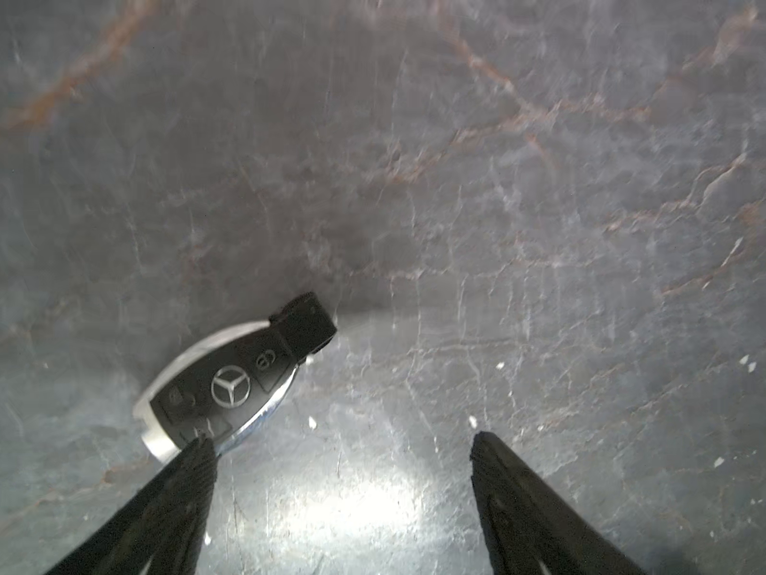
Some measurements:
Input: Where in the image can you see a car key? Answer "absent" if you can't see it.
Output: (x=229, y=384)
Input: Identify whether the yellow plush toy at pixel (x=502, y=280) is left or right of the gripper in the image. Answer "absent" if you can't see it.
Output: absent
